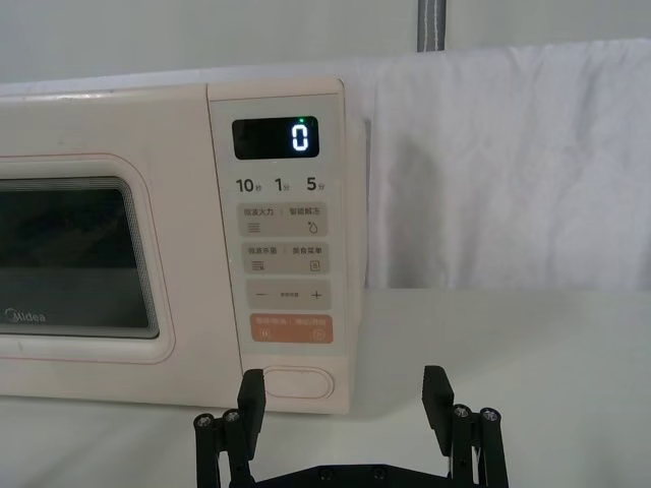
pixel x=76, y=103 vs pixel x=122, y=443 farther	Pixel x=122, y=443.
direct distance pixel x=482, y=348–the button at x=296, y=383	21 centimeters.
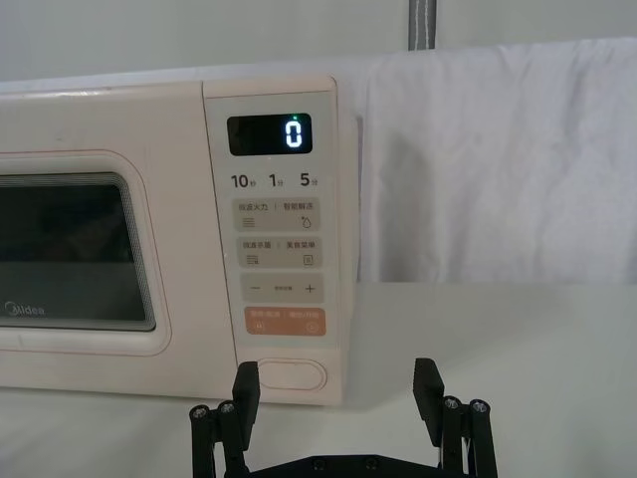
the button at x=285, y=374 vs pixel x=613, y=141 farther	Pixel x=613, y=141.
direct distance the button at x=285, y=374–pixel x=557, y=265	49 centimeters.
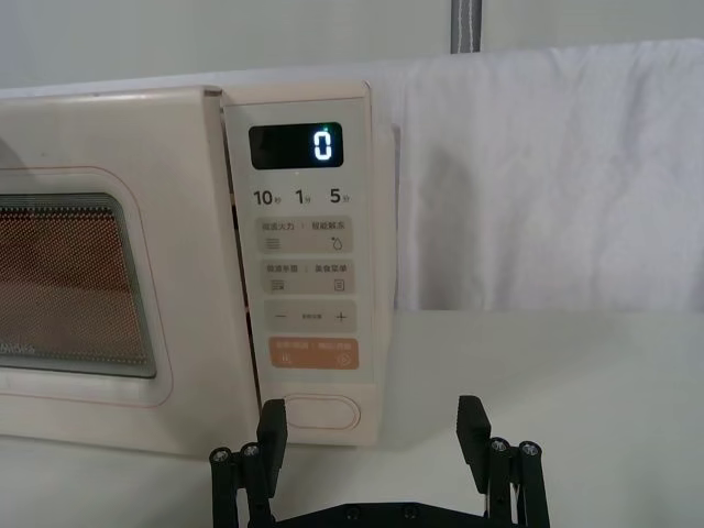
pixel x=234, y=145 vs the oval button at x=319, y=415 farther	The oval button at x=319, y=415.
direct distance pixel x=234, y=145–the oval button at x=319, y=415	18 centimeters.
